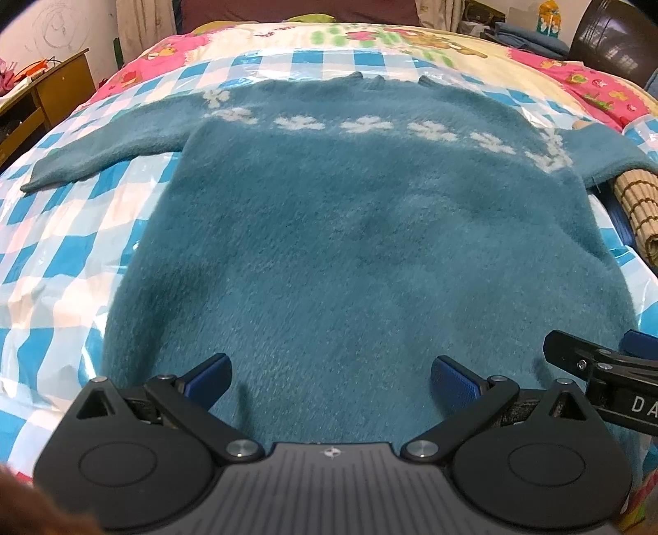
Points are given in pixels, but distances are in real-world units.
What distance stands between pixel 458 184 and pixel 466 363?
16.0cm

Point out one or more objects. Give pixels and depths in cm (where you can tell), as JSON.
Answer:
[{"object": "wooden desk", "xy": [54, 87]}, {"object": "fuzzy teal sweater", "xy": [350, 247], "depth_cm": 20.8}]

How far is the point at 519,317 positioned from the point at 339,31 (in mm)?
960

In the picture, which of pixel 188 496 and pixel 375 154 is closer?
pixel 188 496

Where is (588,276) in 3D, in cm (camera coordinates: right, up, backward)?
(21.5, 0.7, -18.9)

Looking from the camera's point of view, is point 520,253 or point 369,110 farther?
point 369,110

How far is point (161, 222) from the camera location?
0.644ft

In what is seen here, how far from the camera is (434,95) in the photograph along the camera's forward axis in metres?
0.346

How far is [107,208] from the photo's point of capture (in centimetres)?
23.9

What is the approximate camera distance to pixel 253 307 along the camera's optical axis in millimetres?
185

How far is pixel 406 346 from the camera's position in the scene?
0.168 meters

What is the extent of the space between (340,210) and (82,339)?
0.686 ft

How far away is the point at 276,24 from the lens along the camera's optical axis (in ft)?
2.549

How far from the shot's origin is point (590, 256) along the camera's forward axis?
200 mm

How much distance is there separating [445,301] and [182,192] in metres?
0.211

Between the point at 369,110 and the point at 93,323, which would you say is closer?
the point at 93,323

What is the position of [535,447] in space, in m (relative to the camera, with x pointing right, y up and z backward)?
(0.047, -0.037, -0.051)

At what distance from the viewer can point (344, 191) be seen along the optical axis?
0.232 metres
